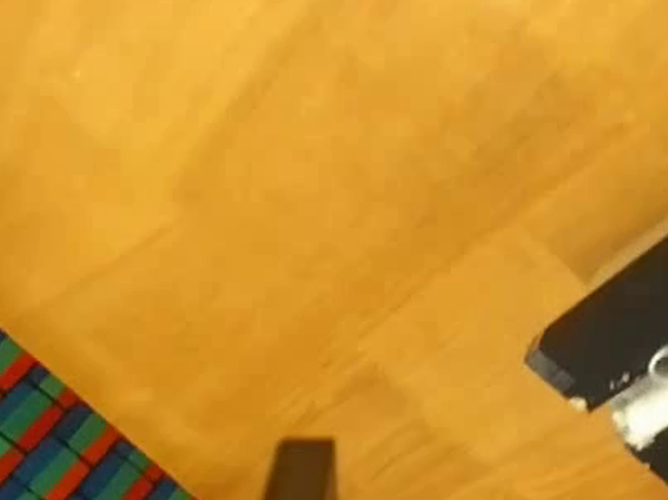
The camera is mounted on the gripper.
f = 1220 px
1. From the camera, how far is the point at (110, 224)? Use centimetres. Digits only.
50.2
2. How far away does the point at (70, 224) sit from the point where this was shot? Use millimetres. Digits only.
512
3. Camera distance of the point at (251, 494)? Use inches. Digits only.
22.5
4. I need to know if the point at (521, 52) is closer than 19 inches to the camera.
Yes.
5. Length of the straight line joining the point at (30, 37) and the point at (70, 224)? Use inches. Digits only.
3.3
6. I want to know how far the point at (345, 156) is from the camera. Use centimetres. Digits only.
43.1
